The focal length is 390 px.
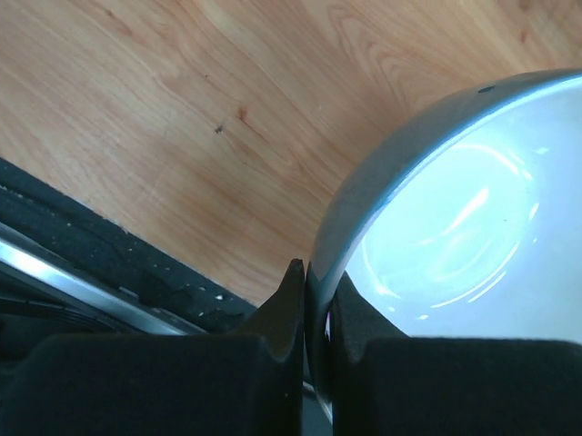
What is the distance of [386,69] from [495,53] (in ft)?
0.28

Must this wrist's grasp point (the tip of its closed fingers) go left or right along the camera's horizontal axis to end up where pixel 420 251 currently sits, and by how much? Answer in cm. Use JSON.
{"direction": "right", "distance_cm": 5.0}

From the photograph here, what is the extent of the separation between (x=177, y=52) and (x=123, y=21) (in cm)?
2.8

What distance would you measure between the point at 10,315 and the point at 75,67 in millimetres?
124

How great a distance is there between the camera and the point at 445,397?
3.0 centimetres

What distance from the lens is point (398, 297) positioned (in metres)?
0.18

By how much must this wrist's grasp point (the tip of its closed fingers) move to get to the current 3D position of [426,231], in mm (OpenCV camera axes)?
(51, -14, 26)

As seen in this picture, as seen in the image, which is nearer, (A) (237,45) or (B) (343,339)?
(B) (343,339)

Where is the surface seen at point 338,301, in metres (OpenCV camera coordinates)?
(0.013, 0.022, 0.102)

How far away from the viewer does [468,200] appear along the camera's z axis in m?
0.17

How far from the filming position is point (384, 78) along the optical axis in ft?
0.79

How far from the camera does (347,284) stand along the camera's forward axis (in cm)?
11.5

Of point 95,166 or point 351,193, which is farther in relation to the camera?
point 95,166

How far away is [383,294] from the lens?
0.18m

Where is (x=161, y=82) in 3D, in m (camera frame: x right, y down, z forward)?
(-0.066, -0.069, 0.206)

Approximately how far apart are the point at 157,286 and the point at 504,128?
19.4cm

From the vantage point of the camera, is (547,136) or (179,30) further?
(179,30)

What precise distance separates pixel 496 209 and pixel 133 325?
201mm

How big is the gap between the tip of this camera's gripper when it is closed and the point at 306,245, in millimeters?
95

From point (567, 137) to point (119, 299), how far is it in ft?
0.75

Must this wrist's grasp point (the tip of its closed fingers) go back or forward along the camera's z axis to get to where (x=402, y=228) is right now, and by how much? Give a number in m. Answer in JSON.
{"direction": "forward", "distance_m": 0.022}

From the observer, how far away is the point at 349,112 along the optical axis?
0.24 meters

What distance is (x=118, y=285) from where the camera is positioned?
227 mm

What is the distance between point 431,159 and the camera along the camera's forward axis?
0.09 metres

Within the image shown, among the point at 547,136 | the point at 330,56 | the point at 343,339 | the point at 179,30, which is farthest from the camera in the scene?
the point at 330,56

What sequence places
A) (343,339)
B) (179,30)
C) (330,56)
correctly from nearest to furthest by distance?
(343,339), (179,30), (330,56)

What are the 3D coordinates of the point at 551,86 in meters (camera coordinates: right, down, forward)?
(0.062, -0.032, 0.089)
